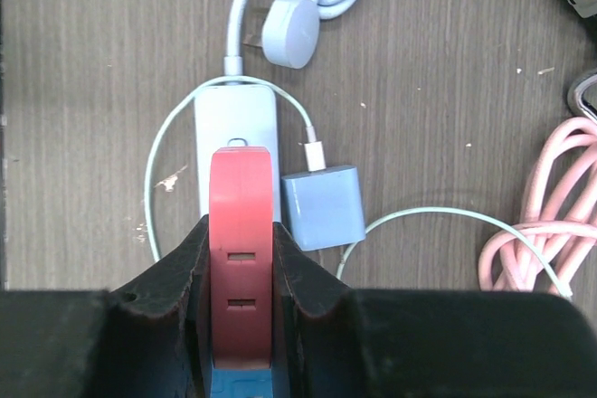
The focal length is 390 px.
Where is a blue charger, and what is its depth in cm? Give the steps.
Pixel: (321, 192)
Edge pixels: (317, 170), (330, 246)
Apparent span = √((330 - 317)² + (246 - 170)²) = 77 px
Physical span ≈ 4.3 cm
Depth = focal length · physical span / apparent span = 390 · 4.3 / 77 = 21.8 cm
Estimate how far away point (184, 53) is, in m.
0.233
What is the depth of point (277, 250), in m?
0.109
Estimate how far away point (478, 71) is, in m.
0.243
